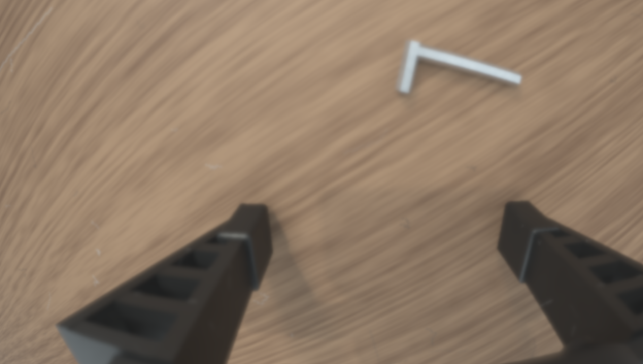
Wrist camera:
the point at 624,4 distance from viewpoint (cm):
6.6
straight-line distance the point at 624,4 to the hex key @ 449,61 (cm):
7.1
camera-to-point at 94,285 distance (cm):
11.9
